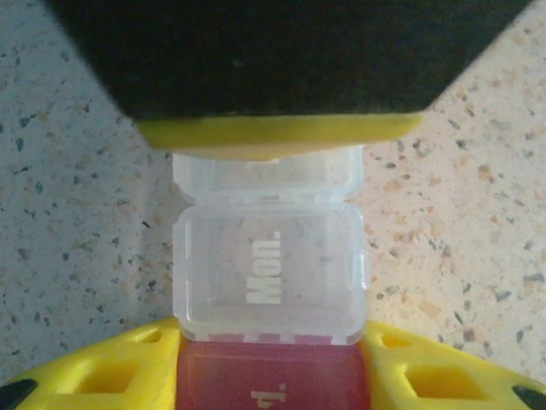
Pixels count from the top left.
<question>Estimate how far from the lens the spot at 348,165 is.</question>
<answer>8.5 centimetres</answer>
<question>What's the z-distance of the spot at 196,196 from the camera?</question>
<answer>8.5 centimetres</answer>
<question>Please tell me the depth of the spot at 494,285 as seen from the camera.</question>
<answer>9.8 centimetres</answer>
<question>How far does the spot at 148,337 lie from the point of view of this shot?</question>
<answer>8.1 centimetres</answer>
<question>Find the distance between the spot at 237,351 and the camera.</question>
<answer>7.9 centimetres</answer>
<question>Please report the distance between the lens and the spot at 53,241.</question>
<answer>11.1 centimetres</answer>
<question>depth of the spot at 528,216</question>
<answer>9.7 centimetres</answer>
